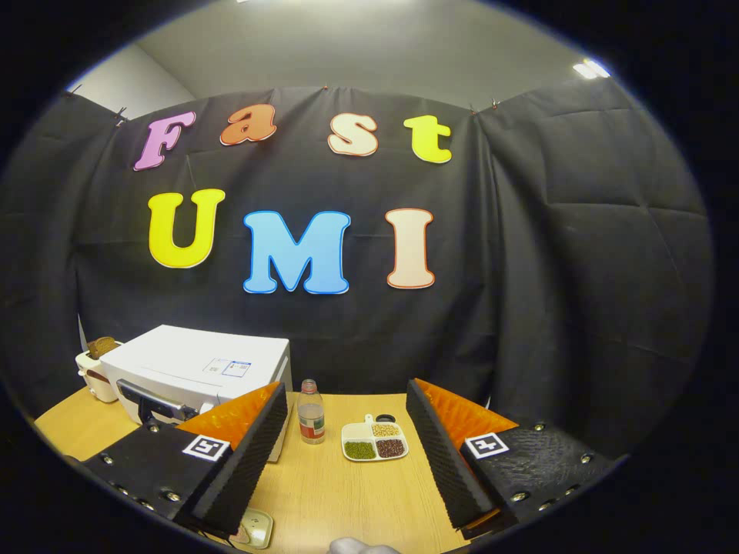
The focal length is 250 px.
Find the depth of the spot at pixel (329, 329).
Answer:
~0.761 meters
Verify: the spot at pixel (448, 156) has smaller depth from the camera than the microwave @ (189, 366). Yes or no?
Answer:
No
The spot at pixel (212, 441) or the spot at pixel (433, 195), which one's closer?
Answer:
The spot at pixel (212, 441)
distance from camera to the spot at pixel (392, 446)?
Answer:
~0.445 meters
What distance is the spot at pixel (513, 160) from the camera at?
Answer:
~0.702 meters
